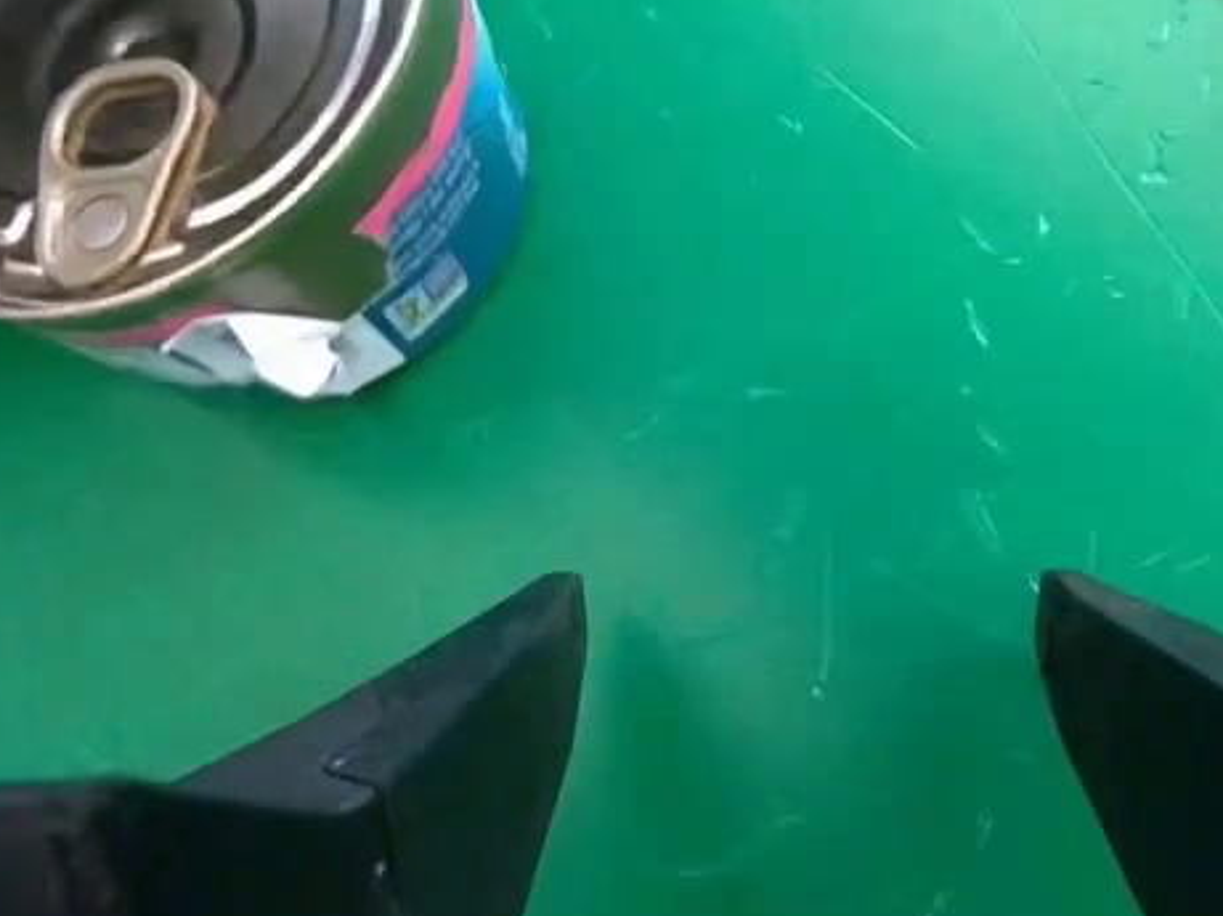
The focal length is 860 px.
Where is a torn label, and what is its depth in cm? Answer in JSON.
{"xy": [301, 351], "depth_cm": 12.1}
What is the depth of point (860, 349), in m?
0.132
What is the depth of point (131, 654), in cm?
13.4
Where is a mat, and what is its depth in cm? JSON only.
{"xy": [813, 381], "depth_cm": 13.2}
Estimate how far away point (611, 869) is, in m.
0.114
